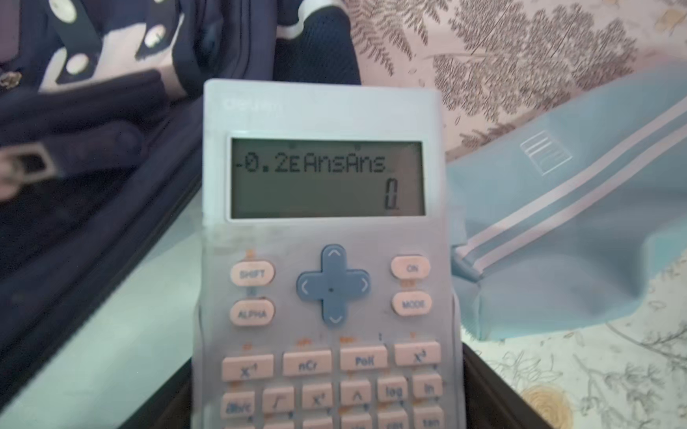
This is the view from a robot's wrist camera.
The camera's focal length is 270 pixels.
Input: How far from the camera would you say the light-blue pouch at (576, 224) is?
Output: 0.182 meters.
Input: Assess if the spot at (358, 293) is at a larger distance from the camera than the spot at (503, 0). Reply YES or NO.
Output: NO.
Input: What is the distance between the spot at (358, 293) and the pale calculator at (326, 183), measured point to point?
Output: 0.030 meters.
